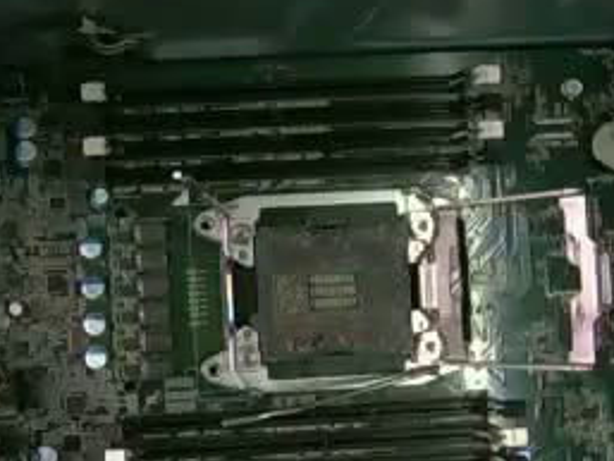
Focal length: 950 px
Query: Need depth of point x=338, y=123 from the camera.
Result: The depth is 0.374 metres.
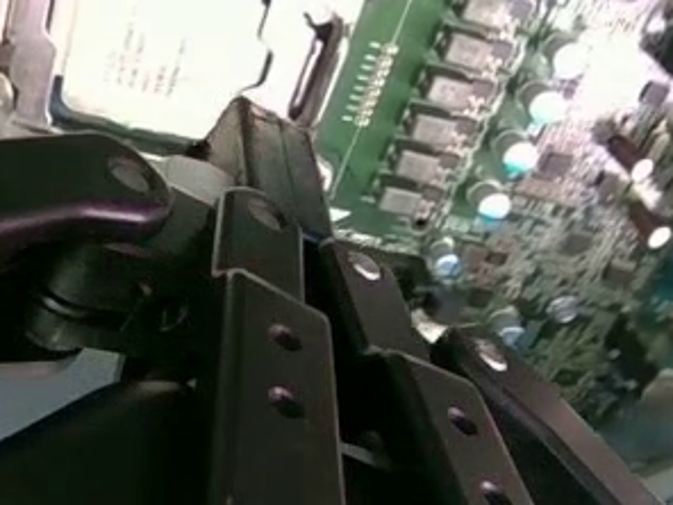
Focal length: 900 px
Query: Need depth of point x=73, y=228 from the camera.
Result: The depth is 0.101 metres.
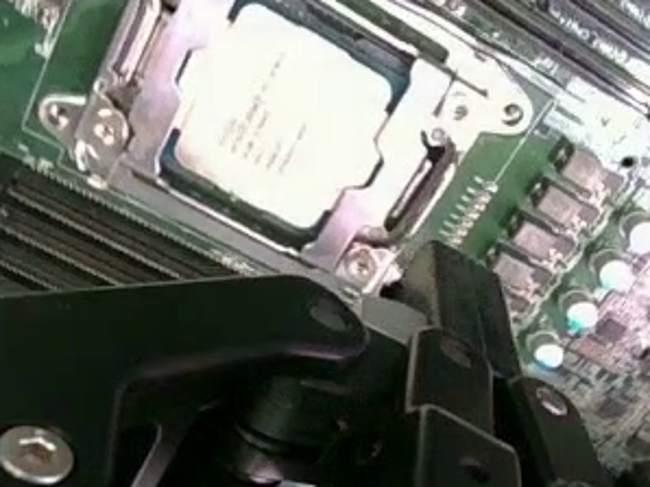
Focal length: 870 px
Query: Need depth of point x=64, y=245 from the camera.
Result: The depth is 0.231 metres.
